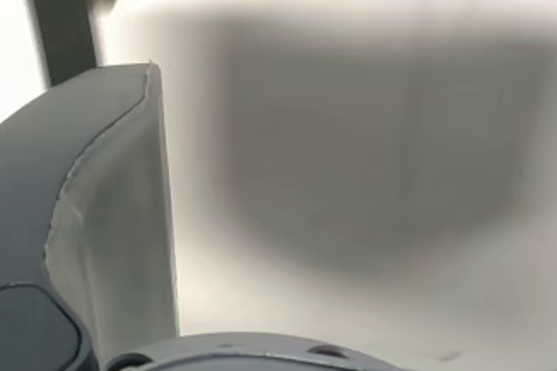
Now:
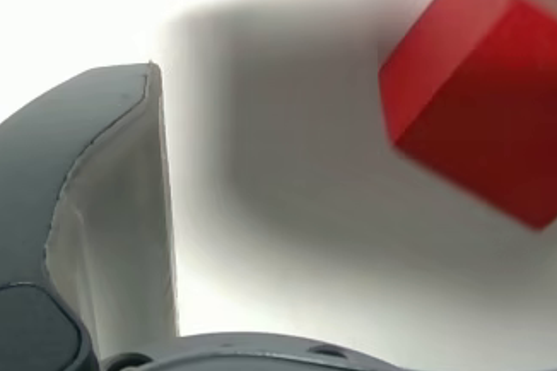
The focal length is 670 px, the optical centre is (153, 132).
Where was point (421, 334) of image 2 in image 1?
out of view
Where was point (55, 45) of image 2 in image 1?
out of view
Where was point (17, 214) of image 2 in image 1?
on the gripper
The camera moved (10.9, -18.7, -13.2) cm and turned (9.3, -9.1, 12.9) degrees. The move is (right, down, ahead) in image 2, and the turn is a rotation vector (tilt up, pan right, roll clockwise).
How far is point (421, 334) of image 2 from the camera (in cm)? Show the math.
Match in image 1: out of view, so can't triangulate
Depth by eye ≈ 21.6 cm
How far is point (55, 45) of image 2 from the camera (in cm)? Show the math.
Match in image 1: out of view, so can't triangulate
Depth by eye ≈ 19.5 cm
